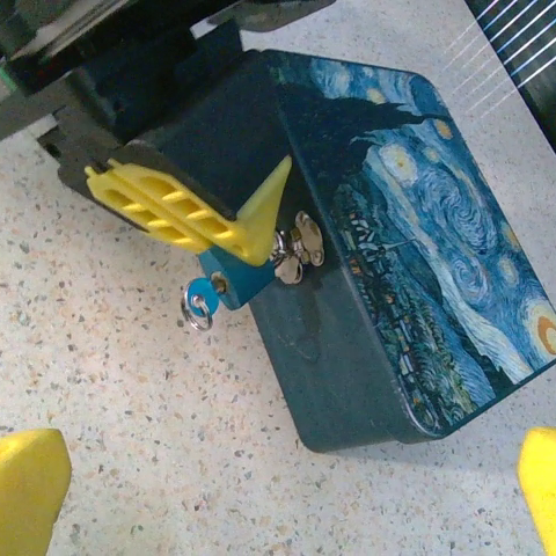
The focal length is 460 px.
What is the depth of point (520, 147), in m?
0.487
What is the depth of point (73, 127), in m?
0.119
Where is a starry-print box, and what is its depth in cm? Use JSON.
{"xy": [424, 319], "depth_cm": 17.8}
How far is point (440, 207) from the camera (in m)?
0.216
